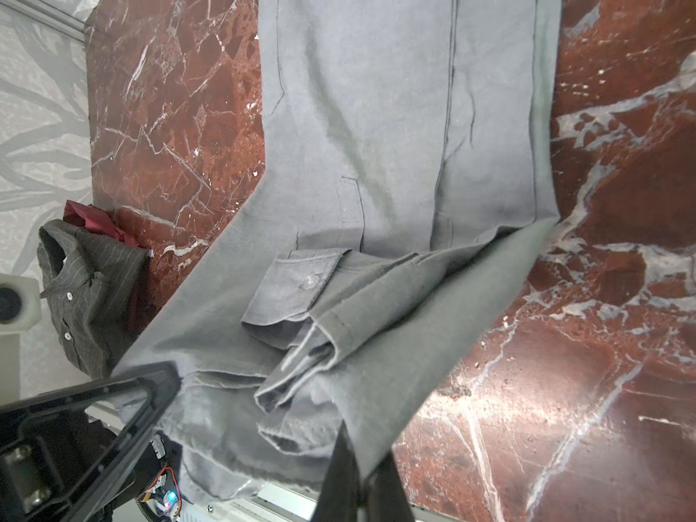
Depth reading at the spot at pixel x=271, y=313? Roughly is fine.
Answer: 203 millimetres.
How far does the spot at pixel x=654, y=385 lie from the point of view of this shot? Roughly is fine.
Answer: 151 millimetres.
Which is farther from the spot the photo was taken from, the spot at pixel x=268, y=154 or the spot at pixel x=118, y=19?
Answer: The spot at pixel x=118, y=19.
